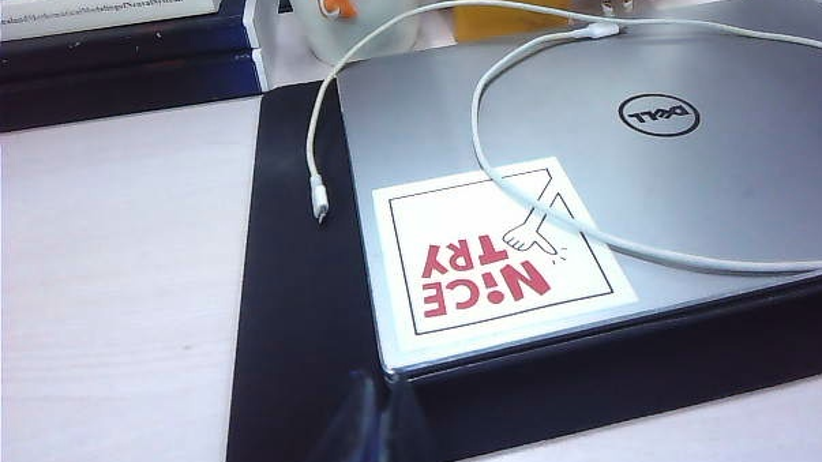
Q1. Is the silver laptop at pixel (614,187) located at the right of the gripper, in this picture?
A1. Yes

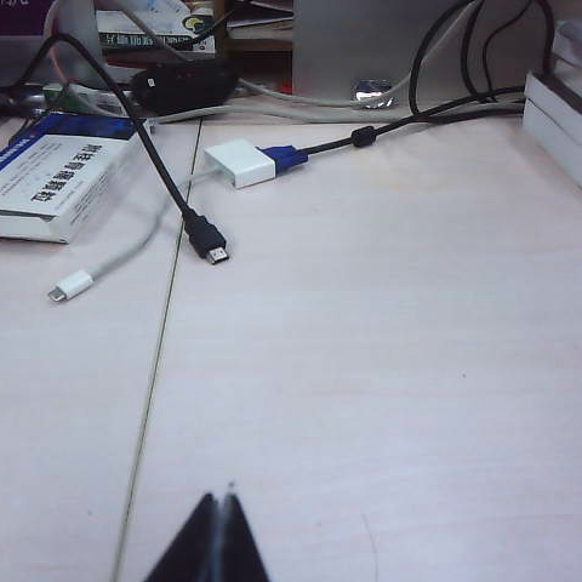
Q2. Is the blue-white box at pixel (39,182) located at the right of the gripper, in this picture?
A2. No

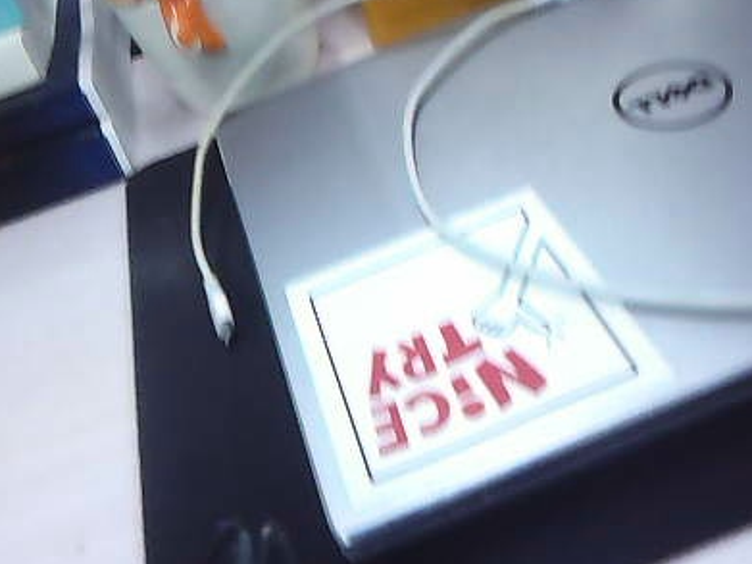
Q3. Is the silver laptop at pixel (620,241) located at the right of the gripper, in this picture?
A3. Yes

